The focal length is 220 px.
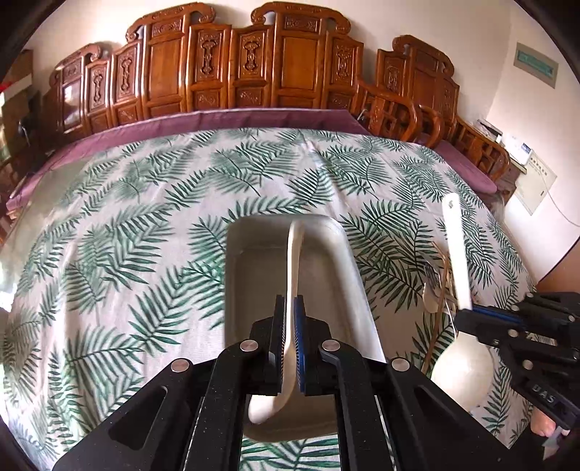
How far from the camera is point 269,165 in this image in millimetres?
397

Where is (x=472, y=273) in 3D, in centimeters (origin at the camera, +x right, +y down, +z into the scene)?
(31.3, 4.6, 28.5)

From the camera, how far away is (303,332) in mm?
90

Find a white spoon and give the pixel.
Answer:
(294, 275)

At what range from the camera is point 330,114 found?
96.6cm

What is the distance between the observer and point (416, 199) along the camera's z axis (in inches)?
15.28

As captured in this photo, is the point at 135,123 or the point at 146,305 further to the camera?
the point at 135,123

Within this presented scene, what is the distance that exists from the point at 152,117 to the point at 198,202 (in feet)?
3.428

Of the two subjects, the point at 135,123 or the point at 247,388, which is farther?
the point at 135,123

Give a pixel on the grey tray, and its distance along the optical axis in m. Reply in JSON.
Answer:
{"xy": [357, 275], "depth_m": 0.199}

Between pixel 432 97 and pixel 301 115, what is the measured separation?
0.945 meters

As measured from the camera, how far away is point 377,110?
2.666ft

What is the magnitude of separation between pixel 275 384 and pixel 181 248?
23.8cm

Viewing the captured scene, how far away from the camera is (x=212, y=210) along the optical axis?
0.306 meters

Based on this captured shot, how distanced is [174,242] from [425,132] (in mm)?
982

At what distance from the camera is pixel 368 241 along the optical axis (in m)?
0.300

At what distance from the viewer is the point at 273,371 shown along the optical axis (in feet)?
0.233

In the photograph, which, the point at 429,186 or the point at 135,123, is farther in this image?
the point at 135,123

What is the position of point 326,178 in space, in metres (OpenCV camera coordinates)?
(0.066, -0.124, 0.388)
